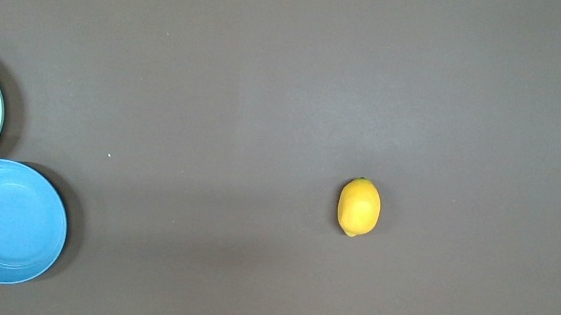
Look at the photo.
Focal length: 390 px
To reach the lemon, which way would the blue plate seen at (20,207) need to slide across the image, right or left?

Right

Would a 0.1 m gap between the fingers be wide enough for the lemon? Yes or no?

Yes

